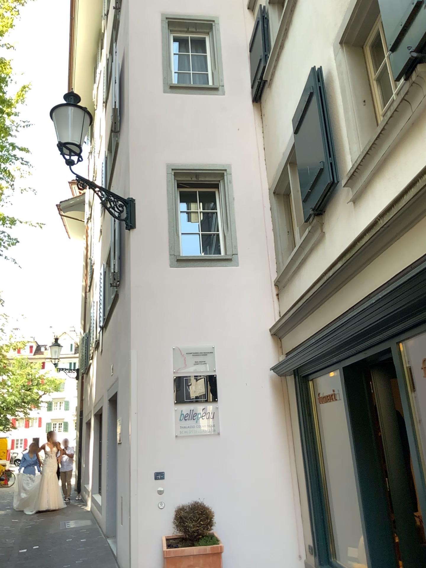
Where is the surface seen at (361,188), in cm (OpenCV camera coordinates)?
(104, -66, 334)

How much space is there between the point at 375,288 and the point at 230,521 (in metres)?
2.99

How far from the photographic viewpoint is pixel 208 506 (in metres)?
4.64

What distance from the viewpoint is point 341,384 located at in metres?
4.10

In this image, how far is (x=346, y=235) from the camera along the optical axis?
3.62 m

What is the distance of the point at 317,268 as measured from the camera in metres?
4.23

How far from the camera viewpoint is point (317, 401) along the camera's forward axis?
4.67 m

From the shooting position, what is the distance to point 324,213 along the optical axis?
4113 millimetres

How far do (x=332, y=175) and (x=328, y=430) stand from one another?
2.44 m

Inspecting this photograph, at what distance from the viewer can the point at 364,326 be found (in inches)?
121

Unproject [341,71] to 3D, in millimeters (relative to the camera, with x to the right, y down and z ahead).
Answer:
(1040, -1720, 3848)

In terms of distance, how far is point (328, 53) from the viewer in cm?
402

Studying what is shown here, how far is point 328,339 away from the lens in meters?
3.54

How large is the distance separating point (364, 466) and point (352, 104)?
2876mm

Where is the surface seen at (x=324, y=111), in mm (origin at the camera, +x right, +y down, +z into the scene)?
(935, -1457, 4020)
